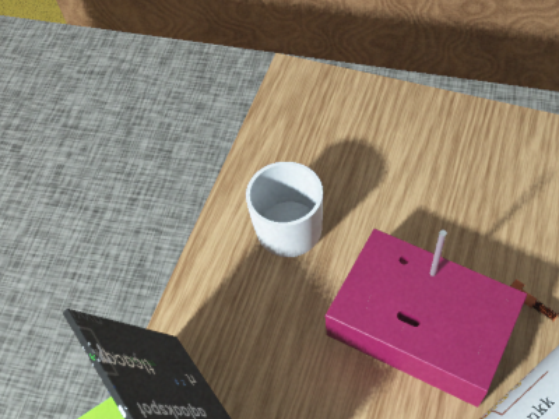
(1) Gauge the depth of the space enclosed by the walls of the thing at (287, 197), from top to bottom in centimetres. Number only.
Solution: 4.7
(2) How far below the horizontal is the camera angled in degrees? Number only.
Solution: 58
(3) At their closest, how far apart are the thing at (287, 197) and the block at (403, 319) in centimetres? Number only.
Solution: 3.8
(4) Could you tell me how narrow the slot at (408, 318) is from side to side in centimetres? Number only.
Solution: 0.7
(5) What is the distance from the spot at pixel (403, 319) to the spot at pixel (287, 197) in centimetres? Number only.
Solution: 13.5
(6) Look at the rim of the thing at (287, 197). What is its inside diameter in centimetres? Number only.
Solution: 4.8
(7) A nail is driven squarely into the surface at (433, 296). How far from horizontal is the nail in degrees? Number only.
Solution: 90
